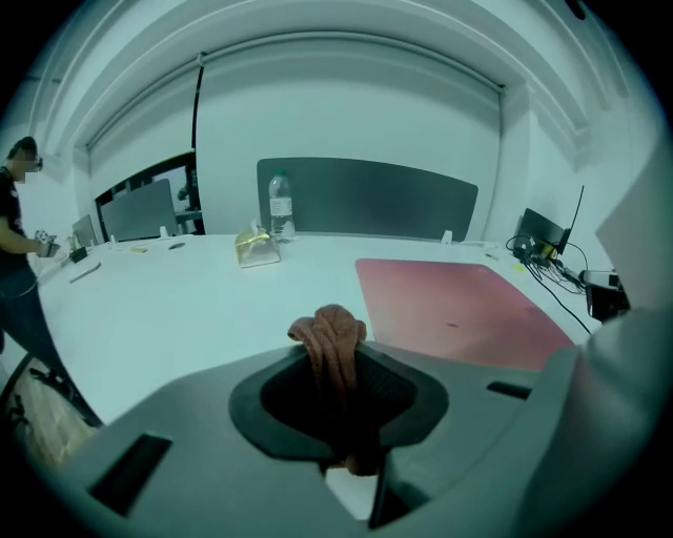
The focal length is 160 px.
Relative to the camera, the cloth near (332, 334) sits at a depth of one hundred one millimetres.
The spot at (307, 284) and the cloth near (332, 334) sit about one hundred ninety-five millimetres from each other.
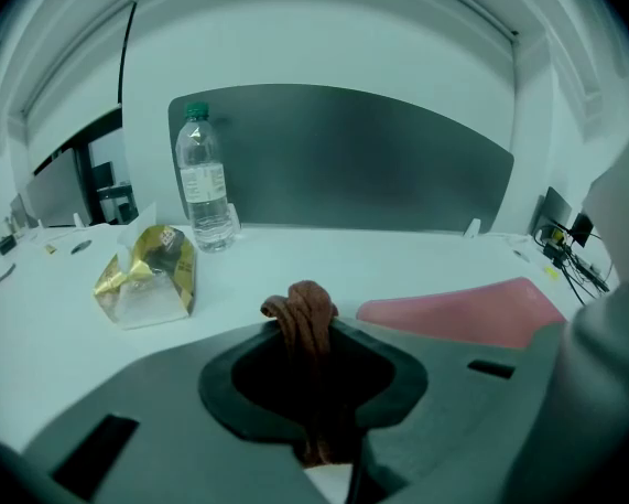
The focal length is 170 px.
Relative to the camera, the bunched brown cloth near (305, 313) sits at a depth of ninety-four millimetres.
The bunched brown cloth near (305, 313) and the spot at (331, 242) sit about two hundred nine millimetres from each other.
